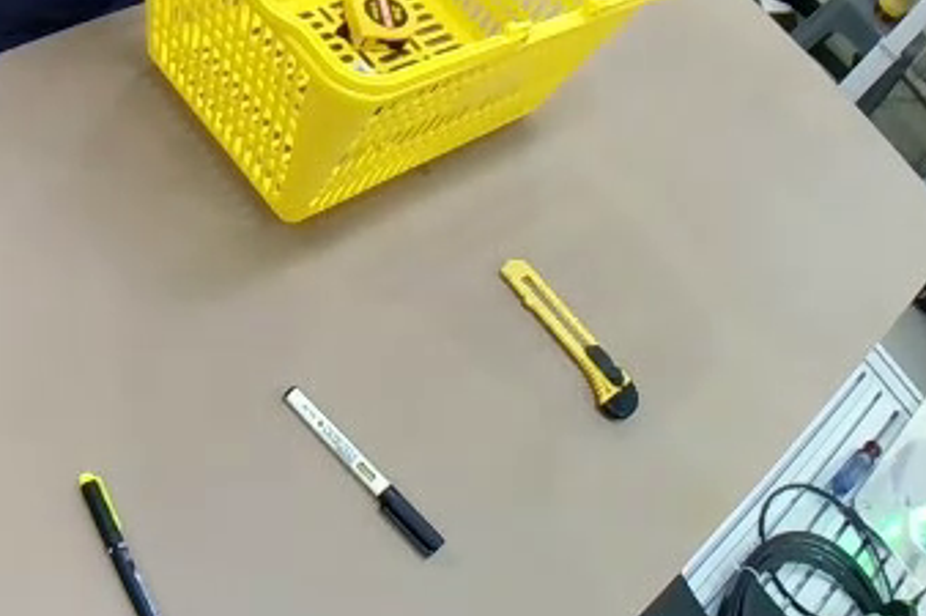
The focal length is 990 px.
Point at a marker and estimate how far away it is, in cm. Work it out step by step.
Position in the image: (393, 505)
Edges: (285, 393), (435, 549)
Size in the image = √((435 − 285)² + (549 − 393)²) = 216 px
True size ≈ 13.5 cm
Distance = focal length × true size ÷ size in the image = 990 × 13.5 ÷ 216 = 61.9 cm
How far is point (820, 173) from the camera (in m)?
0.979
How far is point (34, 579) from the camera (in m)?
0.507
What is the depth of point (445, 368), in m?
0.683
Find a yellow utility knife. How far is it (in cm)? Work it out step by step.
Position in the image: (617, 398)
Edges: (518, 261), (629, 414)
Size in the image = √((629 − 518)² + (414 − 261)²) = 189 px
True size ≈ 14.1 cm
Distance = focal length × true size ÷ size in the image = 990 × 14.1 ÷ 189 = 73.9 cm
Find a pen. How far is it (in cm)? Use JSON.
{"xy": [99, 505], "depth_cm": 53.4}
